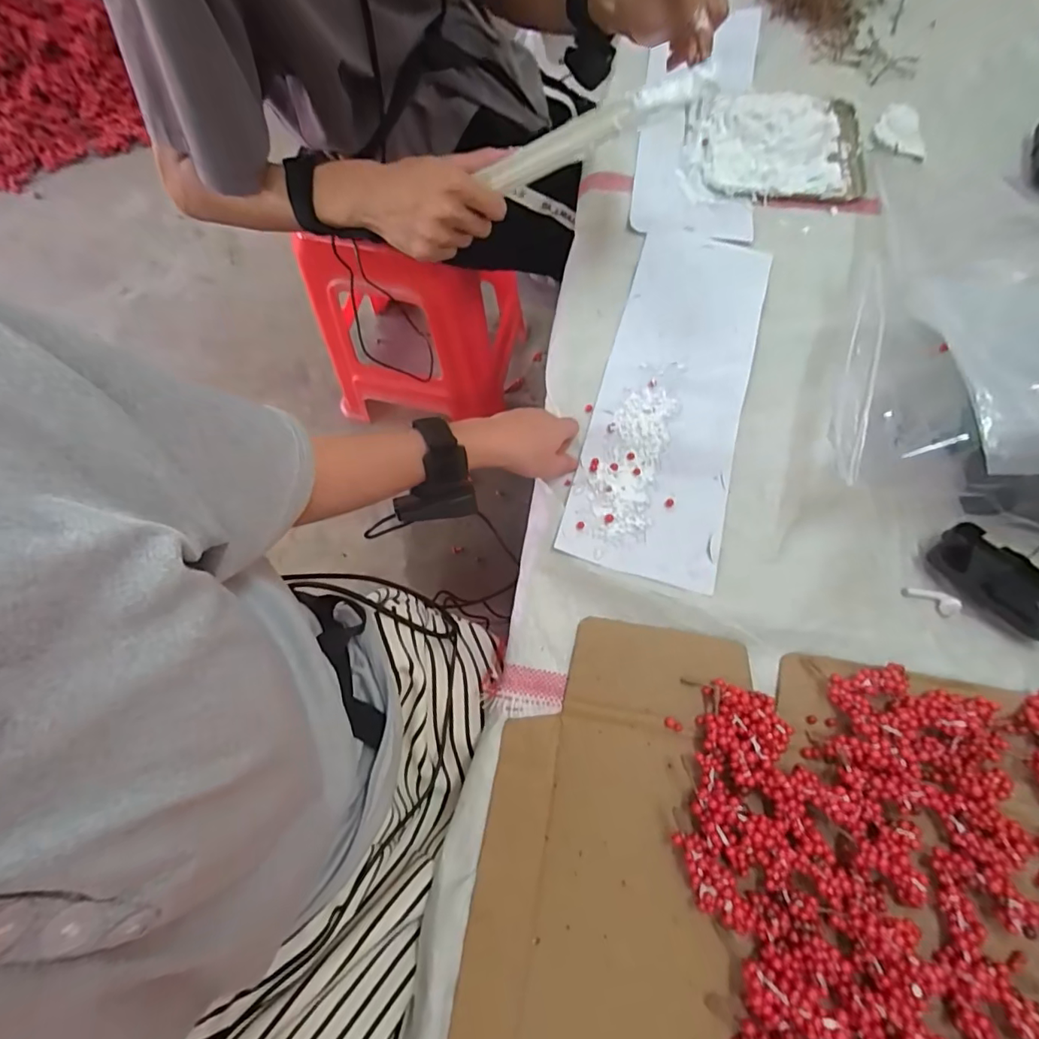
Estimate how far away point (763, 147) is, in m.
0.61
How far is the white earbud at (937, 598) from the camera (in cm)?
44.2
